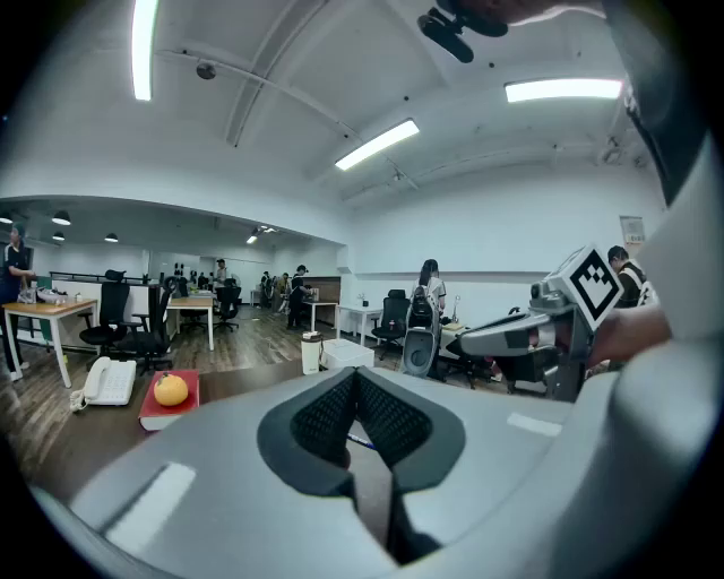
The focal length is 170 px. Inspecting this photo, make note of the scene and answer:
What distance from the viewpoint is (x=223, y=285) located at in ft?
10.709

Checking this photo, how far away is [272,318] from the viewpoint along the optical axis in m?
4.771

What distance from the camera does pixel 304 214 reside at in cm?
313.2

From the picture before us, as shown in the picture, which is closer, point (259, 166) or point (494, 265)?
point (494, 265)

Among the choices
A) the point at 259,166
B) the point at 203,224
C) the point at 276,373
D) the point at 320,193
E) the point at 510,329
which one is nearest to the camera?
the point at 510,329

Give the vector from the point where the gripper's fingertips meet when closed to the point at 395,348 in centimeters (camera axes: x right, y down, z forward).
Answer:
(68.0, 108.7, 279.5)

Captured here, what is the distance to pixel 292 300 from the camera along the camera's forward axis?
4102 mm

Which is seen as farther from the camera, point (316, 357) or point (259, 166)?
point (259, 166)

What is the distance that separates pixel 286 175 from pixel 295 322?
3414 mm

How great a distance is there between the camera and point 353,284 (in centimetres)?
388.1

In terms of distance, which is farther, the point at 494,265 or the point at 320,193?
the point at 320,193

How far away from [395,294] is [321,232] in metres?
1.965

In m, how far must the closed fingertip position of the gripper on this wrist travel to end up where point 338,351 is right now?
0.750

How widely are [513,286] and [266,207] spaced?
4.118 metres

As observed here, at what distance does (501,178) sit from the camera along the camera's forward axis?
6.378ft

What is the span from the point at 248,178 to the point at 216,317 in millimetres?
3095

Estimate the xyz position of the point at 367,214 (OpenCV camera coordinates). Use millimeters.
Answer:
(231, -1645, 3728)

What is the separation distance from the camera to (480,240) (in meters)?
2.224

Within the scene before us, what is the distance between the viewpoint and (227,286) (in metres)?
3.143

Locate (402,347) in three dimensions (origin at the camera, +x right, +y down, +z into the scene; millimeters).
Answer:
(803, 1109, 2867)

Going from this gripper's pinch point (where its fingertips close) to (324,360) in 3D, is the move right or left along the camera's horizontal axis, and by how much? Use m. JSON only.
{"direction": "left", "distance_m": 0.166}

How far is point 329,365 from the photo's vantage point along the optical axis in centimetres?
73.7

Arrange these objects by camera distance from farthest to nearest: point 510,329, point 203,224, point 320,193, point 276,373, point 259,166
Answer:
point 203,224 → point 320,193 → point 259,166 → point 276,373 → point 510,329

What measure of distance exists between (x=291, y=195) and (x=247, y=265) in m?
3.630

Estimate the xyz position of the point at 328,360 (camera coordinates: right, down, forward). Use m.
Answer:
(-0.132, 0.347, 0.744)

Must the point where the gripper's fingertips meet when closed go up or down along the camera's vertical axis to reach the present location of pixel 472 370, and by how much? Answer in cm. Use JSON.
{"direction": "down", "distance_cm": 111.6}

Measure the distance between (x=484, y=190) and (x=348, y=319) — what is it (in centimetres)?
354.4
